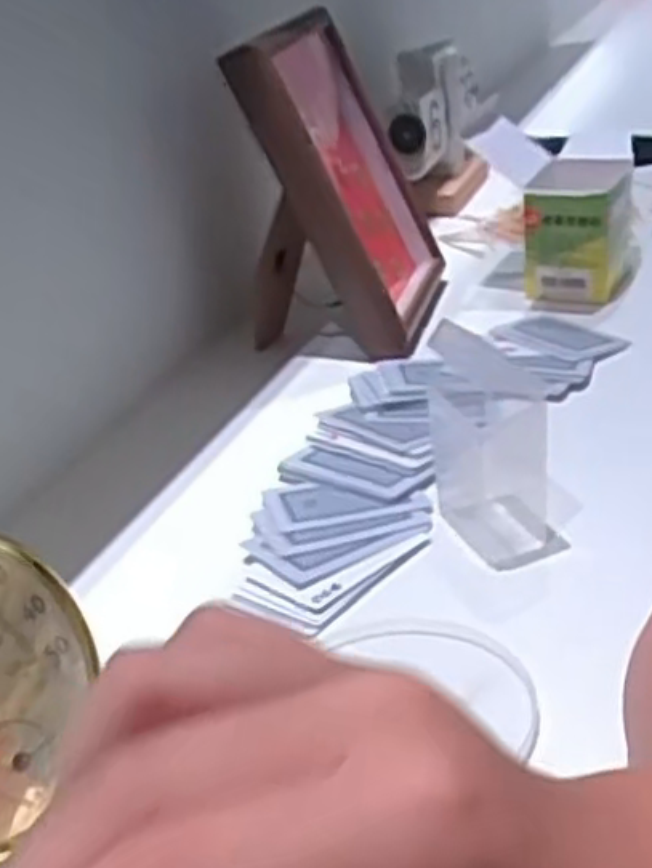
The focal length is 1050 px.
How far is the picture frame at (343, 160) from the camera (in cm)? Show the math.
Opposite edges: (321, 6), (368, 356)
Physical span ≈ 25.9 cm
Apparent span = √((368 - 321)² + (356 - 6)²) = 353 px
Depth = focal length × physical span / apparent span = 1050 × 25.9 / 353 = 77.0 cm
